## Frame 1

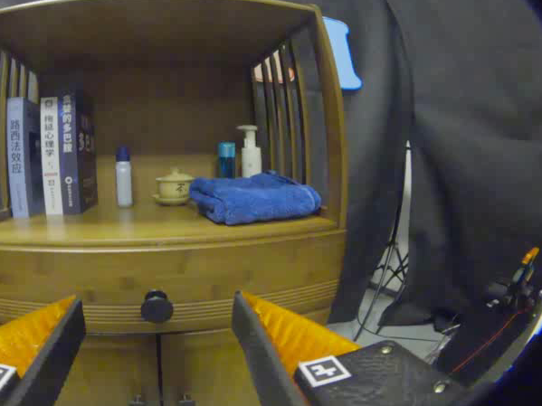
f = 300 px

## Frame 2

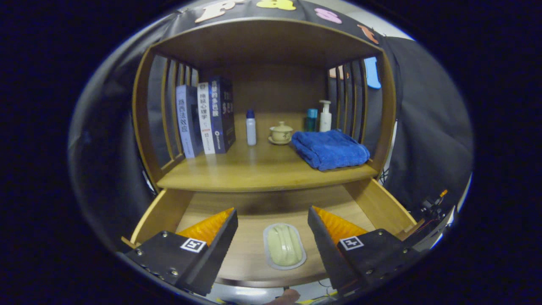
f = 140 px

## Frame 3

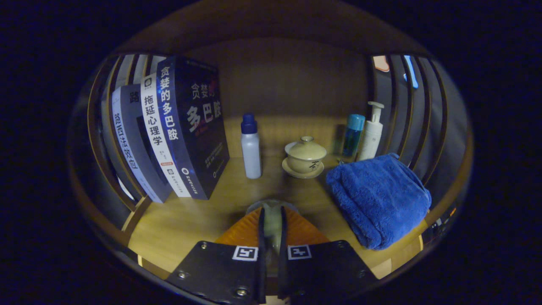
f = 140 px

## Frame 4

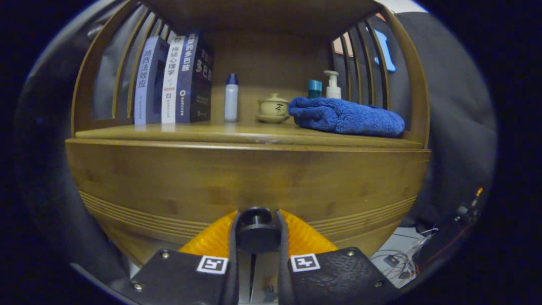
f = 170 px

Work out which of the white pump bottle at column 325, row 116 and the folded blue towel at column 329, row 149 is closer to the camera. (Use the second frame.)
folded blue towel
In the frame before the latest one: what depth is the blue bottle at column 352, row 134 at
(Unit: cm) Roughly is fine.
27
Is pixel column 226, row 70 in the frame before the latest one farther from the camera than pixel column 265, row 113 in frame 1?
no
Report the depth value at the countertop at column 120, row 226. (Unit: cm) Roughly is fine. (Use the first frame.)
38
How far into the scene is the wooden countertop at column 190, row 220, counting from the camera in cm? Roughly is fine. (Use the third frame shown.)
17
